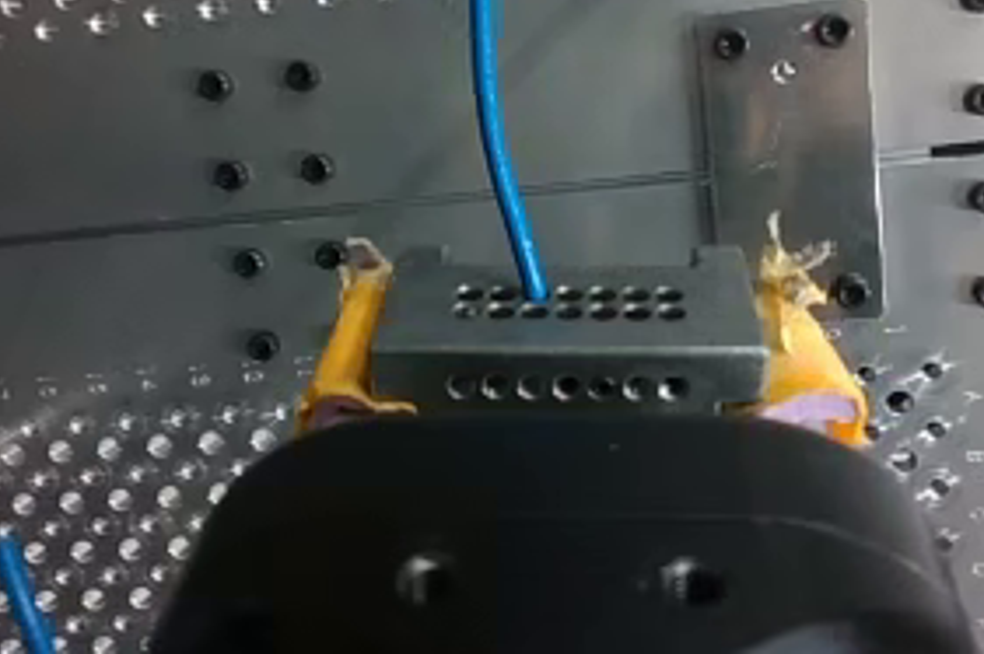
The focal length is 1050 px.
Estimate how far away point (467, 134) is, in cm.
34.4
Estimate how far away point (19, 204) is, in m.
0.372
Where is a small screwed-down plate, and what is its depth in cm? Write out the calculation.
Location: (786, 54)
Endpoints: (709, 167), (874, 156)
Size in pixels = sqrt((874 - 709)^2 + (167 - 156)^2) = 165 px
True size: about 5.0 cm
Depth = focal length * true size / size in pixels = 1050 * 5.0 / 165 = 31.8 cm
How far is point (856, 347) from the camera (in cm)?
33.9
